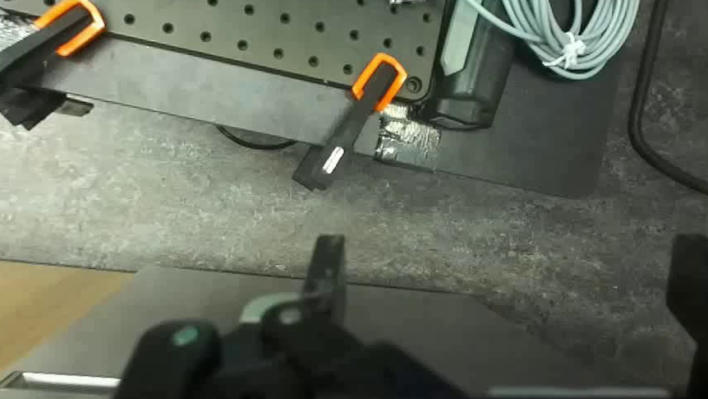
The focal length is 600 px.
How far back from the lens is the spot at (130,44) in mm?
Somewhere near 413 mm.
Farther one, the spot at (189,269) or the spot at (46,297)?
The spot at (189,269) is deeper.
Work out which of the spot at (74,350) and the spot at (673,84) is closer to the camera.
The spot at (74,350) is closer.
